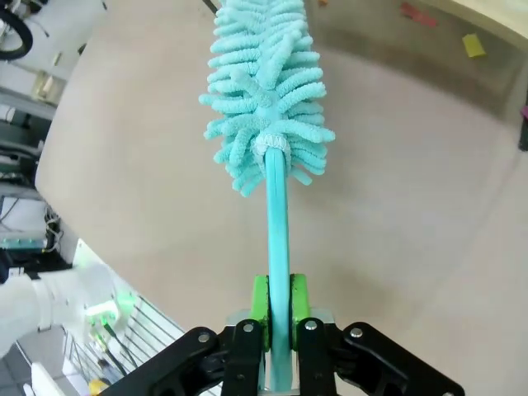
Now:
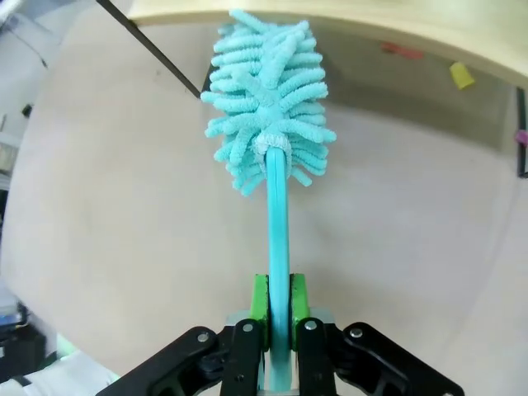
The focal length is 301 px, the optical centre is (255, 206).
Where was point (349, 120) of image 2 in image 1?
[362, 69]
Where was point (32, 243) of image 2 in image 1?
[71, 158]
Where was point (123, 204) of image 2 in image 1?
[158, 124]
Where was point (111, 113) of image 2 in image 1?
[160, 48]
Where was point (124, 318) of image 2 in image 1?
[141, 225]
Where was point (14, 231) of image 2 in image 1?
[56, 148]
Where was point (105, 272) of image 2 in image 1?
[132, 183]
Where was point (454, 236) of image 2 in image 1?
[444, 187]
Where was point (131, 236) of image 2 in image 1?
[160, 152]
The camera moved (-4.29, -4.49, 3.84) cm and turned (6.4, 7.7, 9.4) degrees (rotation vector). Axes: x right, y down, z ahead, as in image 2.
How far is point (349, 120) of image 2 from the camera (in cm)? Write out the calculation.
Same point in image 1: (362, 69)
Lens distortion: too large to triangulate
Depth ≈ 29.3 cm
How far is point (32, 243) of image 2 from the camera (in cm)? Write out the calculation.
Same point in image 1: (71, 158)
Lens distortion: too large to triangulate
Depth ≈ 47.9 cm
